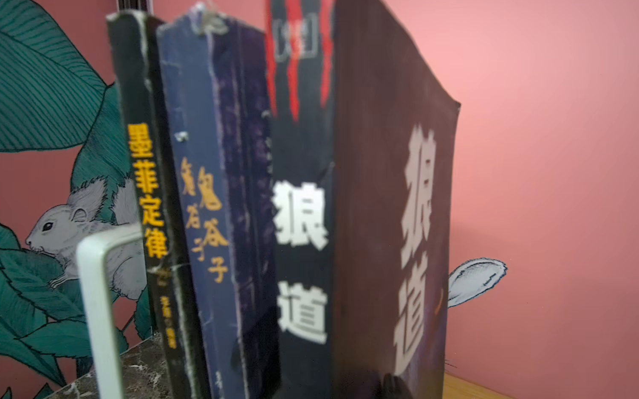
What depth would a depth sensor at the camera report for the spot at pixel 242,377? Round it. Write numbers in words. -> nine centimetres
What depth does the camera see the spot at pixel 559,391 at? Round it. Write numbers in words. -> thirty-one centimetres
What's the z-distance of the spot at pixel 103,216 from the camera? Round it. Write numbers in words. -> fifty-four centimetres
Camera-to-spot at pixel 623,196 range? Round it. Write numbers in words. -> twenty-eight centimetres
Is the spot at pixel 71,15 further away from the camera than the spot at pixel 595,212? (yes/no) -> yes
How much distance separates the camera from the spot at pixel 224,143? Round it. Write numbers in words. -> seven centimetres
